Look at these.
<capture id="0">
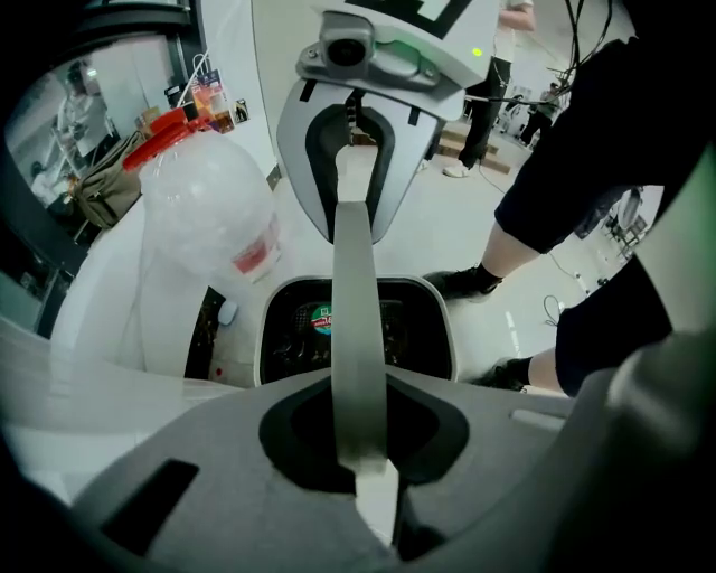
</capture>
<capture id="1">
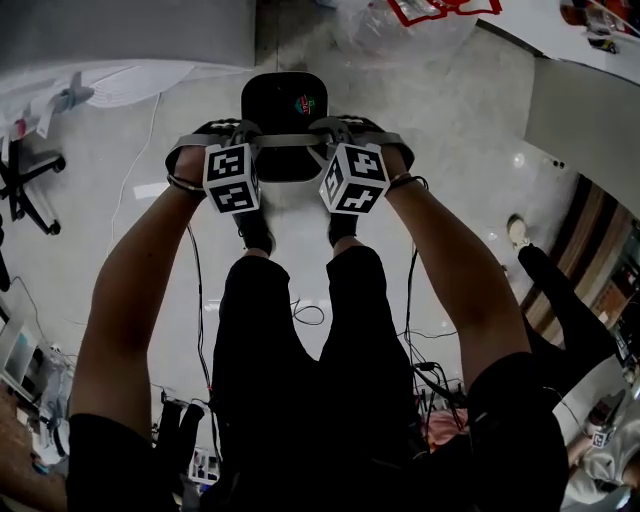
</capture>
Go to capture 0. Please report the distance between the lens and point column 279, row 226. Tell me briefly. From the lens, point column 279, row 226 is about 0.404 m away.
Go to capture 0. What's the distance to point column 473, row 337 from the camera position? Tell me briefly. The range from the camera to point column 473, row 337 is 0.497 m.
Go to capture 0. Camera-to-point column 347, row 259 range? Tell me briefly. Relative to the camera, point column 347, row 259 sits at a depth of 0.108 m.
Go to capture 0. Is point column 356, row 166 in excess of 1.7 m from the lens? No.
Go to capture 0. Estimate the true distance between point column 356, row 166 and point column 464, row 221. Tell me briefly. Measured point to point, point column 356, row 166 and point column 464, row 221 are 0.769 m apart.
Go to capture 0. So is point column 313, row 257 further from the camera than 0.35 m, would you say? Yes.
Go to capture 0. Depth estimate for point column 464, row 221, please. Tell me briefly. Point column 464, row 221 has a depth from the camera of 0.768 m.
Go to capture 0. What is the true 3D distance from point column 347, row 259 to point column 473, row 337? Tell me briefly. Straight-line distance, point column 347, row 259 to point column 473, row 337: 0.593 m.
